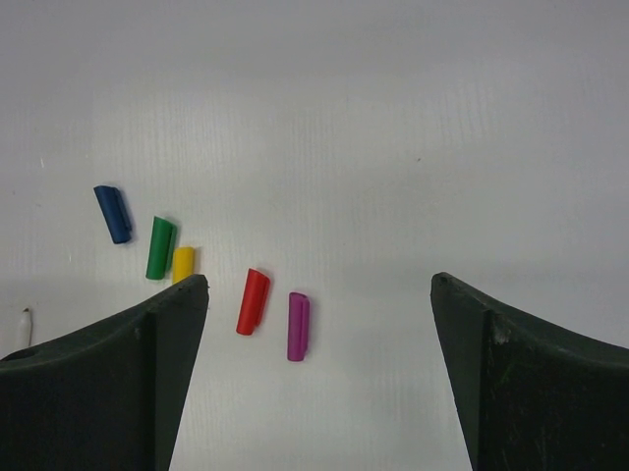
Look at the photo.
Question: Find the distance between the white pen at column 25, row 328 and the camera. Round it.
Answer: ~0.27 metres.

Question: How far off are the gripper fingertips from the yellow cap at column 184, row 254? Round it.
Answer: ~0.13 metres.

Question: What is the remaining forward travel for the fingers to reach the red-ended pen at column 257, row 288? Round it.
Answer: ~0.05 metres.

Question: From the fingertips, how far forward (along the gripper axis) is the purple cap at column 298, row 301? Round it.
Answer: ~0.04 metres.

